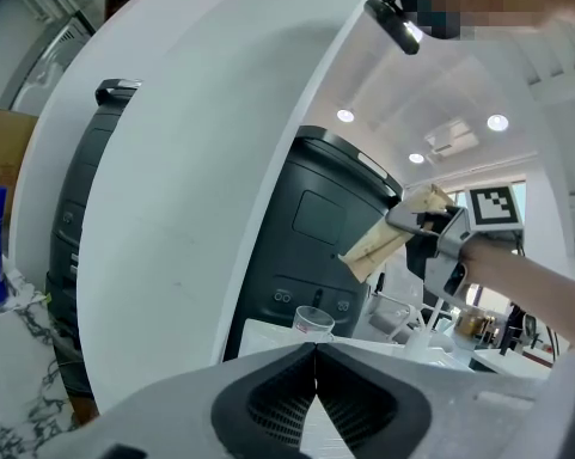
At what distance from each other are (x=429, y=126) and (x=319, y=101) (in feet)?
11.518

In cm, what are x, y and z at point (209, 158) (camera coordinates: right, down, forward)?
(-8.3, -7.6, 18.6)

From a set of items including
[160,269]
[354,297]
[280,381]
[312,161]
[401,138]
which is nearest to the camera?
[280,381]

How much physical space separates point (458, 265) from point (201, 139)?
1.071ft

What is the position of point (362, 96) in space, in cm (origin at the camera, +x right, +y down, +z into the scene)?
(209.2, -407.7, 460.4)

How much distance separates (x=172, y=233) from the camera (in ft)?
0.588

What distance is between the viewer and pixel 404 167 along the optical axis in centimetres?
585.6

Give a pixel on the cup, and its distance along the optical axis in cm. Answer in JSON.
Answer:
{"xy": [314, 323], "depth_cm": 30.8}

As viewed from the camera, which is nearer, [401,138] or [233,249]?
[233,249]

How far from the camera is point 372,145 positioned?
5.675 metres

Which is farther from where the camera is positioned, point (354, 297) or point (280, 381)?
point (354, 297)

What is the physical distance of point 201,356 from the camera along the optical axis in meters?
0.181

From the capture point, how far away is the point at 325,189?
1.747ft

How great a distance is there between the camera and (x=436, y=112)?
3685 mm

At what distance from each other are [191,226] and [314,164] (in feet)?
1.403

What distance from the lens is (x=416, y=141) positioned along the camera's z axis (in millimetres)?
4960

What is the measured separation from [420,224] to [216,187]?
256 millimetres

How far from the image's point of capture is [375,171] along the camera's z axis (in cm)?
51.5

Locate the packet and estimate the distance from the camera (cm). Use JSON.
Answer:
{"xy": [374, 246], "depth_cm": 26.5}
